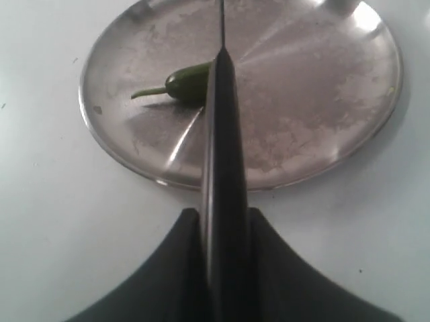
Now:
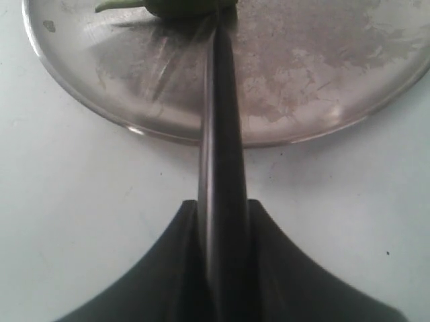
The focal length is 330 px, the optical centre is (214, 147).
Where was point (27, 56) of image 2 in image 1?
[79, 132]
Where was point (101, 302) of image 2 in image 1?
on the gripper
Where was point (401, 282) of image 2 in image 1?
[370, 293]
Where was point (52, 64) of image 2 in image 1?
[100, 137]
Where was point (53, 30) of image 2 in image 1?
[100, 112]
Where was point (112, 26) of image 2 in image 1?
[143, 107]
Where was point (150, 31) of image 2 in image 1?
[171, 109]
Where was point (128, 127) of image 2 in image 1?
[156, 180]
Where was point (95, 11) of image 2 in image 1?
[131, 97]
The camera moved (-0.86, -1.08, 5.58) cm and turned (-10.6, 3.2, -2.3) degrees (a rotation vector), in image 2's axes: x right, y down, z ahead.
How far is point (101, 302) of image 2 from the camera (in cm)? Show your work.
Match in image 1: it moves with the camera, so can't triangulate
Depth by eye ~ 6.4 cm
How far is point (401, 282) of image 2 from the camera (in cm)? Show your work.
Match in image 1: (370, 293)
Lens distortion: small
Corrected for the turn = (370, 293) rotated by (10.6, -3.2, 2.3) degrees = (335, 228)
Disparity in x = 335 - 401 = -66 px
Pixels from centre = 335 - 214 = 121 px
Depth = (focal length * move right - pixels from centre * move ahead) / disparity = (330 * (-0.86) - 121 * 5.58) / (-66) = (-283.8 - 675.18) / (-66) = -958.98 / (-66) = 14.5 cm
